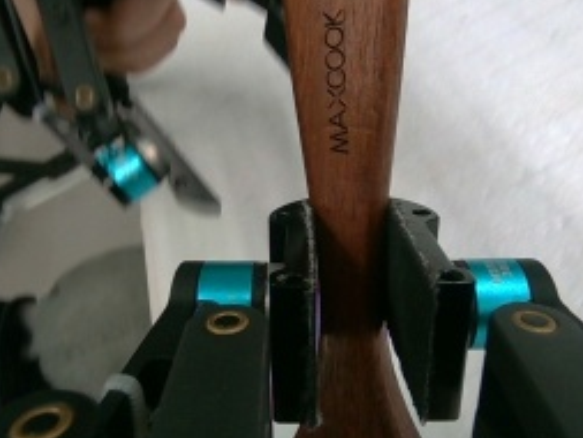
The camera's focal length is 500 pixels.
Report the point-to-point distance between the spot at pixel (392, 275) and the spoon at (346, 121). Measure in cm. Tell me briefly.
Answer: About 3.0 centimetres, straight-line.
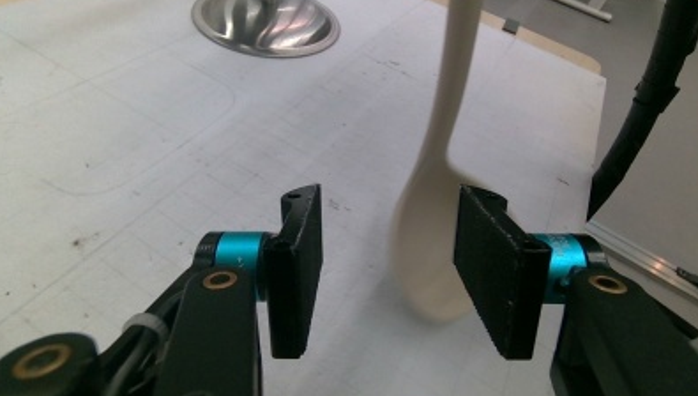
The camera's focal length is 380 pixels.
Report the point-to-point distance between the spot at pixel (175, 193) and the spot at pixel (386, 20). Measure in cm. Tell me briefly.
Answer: About 32.7 centimetres, straight-line.
